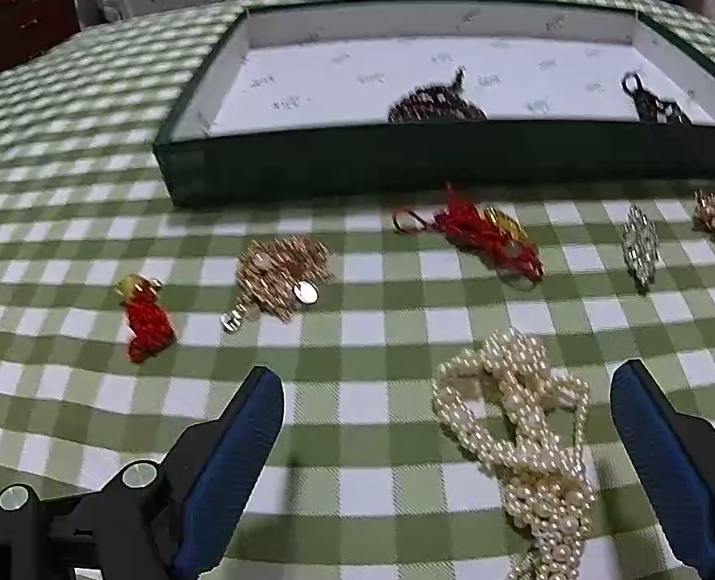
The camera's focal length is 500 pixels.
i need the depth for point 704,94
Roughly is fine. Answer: Roughly 10 in.
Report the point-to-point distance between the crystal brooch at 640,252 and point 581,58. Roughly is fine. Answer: Roughly 9 in.
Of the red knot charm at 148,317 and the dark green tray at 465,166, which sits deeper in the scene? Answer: The dark green tray.
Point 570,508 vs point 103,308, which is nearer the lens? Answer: Point 570,508.
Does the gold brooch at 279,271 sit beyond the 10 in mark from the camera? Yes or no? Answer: No.
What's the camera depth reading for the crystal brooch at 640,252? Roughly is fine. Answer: Roughly 7 in.
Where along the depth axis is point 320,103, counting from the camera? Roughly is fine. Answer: Roughly 11 in.
